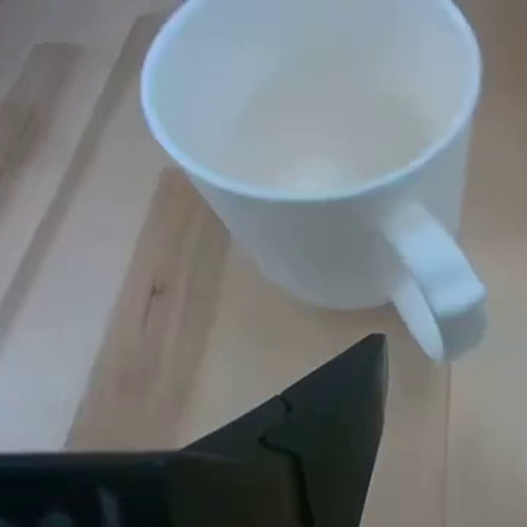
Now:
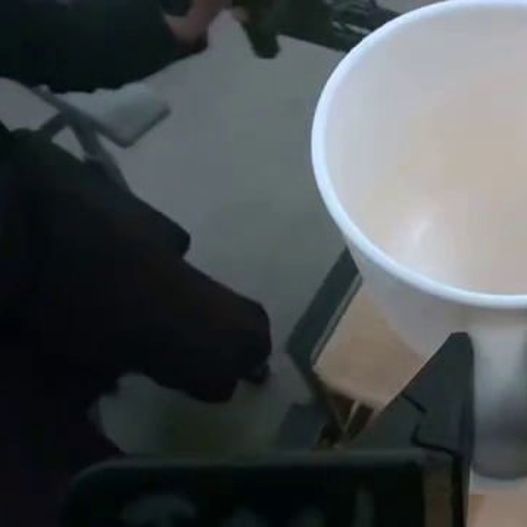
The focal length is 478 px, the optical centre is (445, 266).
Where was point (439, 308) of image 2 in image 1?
moved
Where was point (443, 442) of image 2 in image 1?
on the gripper
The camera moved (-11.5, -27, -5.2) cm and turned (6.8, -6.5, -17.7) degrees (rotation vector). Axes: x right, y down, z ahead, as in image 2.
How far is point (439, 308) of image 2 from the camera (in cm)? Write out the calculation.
Same point in image 1: it moved, so can't triangulate
Depth by eye: about 9.7 cm
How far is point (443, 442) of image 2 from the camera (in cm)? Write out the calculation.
Same point in image 1: it moves with the camera, so can't triangulate
Depth by eye: about 6.0 cm
